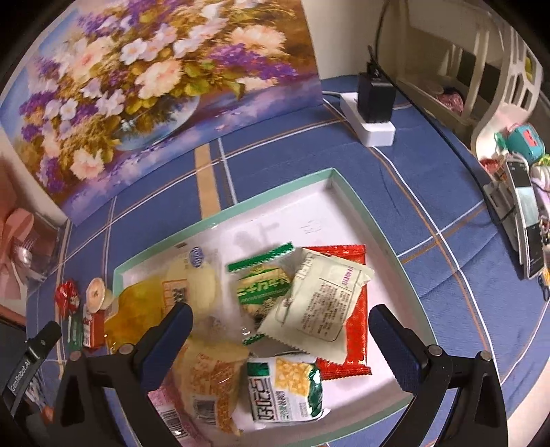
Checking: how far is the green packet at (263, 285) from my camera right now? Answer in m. 0.173 metres
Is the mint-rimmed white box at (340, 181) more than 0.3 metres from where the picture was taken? no
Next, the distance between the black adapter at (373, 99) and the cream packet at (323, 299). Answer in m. 0.236 metres
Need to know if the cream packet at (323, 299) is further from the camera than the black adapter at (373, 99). no
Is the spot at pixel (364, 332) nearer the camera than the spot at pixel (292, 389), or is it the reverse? the spot at pixel (292, 389)
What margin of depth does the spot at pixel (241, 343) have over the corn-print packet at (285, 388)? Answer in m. 0.050 metres
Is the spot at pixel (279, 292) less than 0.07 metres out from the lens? no
